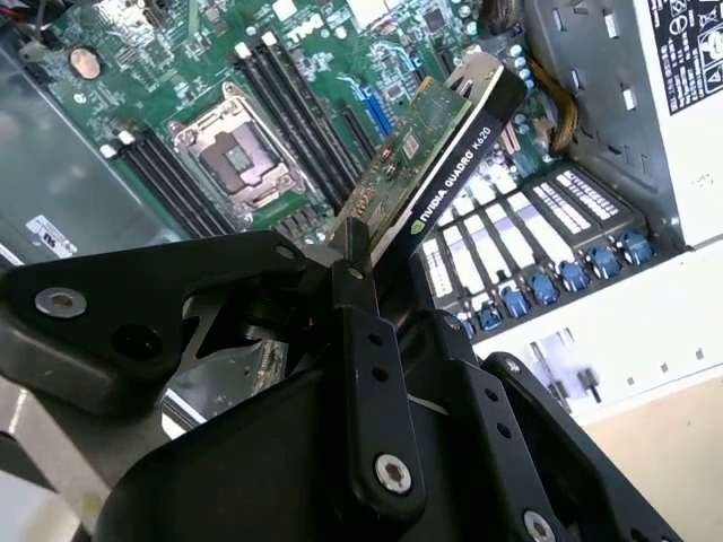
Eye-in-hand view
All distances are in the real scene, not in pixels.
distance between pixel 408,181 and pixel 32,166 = 0.284 meters
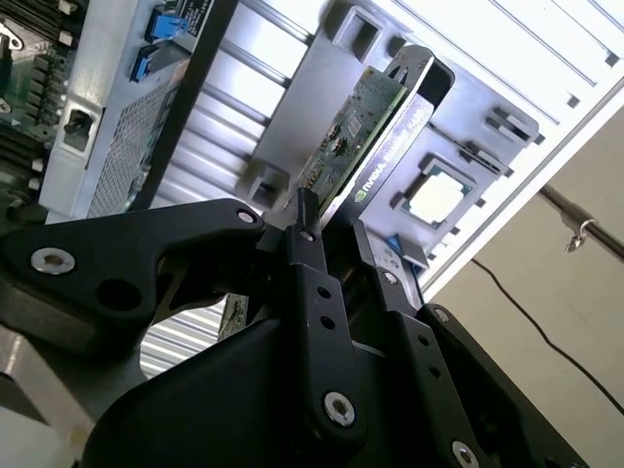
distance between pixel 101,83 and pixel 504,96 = 0.319 meters
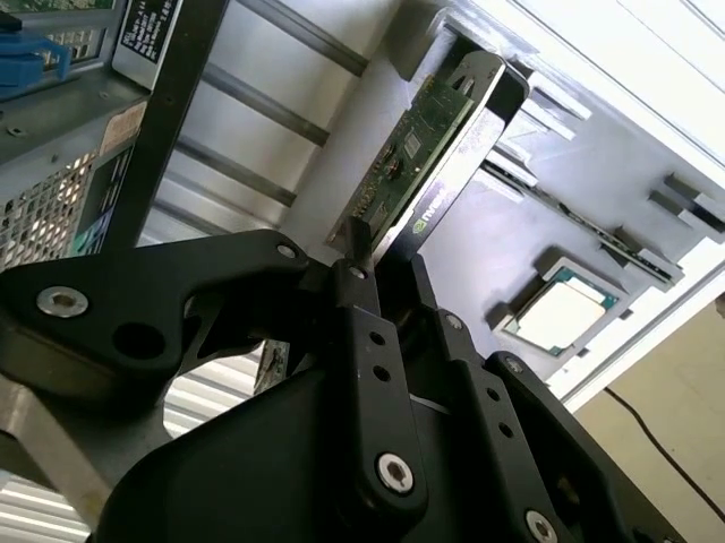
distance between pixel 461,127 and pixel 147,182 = 0.165 meters
